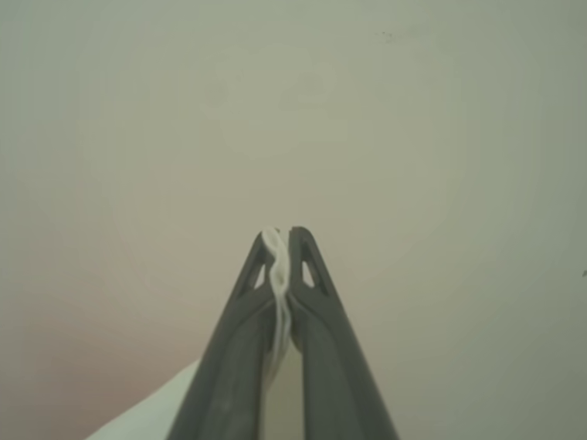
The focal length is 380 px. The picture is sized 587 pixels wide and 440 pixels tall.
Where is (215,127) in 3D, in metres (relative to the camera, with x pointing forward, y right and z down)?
(0.301, -0.061, -0.073)

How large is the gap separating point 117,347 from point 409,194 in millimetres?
297

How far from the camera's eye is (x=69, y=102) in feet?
1.02

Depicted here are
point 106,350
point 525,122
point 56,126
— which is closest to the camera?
point 525,122

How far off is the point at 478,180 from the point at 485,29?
11.3cm

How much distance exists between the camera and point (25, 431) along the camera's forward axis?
0.39m

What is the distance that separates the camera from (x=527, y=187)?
286mm

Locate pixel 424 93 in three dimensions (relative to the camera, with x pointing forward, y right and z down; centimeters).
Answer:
(28.4, 9.8, -9.5)

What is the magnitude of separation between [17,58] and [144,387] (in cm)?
30.8

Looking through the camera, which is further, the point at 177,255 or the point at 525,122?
the point at 177,255

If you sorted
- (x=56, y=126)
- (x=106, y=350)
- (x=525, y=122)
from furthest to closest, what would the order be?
(x=106, y=350) → (x=56, y=126) → (x=525, y=122)

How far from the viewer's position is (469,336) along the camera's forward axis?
31.6 centimetres

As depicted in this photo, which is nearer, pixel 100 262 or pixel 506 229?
pixel 506 229

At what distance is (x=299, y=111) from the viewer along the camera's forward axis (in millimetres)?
292

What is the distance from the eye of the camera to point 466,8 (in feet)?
0.94

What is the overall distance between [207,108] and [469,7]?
0.22m

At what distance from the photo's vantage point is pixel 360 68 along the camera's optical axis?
0.931 feet

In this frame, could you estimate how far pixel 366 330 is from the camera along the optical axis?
324mm

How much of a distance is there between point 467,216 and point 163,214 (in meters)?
0.25

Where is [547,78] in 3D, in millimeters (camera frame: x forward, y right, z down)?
(277, 189, -105)

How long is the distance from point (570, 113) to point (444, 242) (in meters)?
0.13

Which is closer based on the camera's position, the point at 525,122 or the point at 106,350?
the point at 525,122

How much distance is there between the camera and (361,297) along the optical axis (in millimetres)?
318
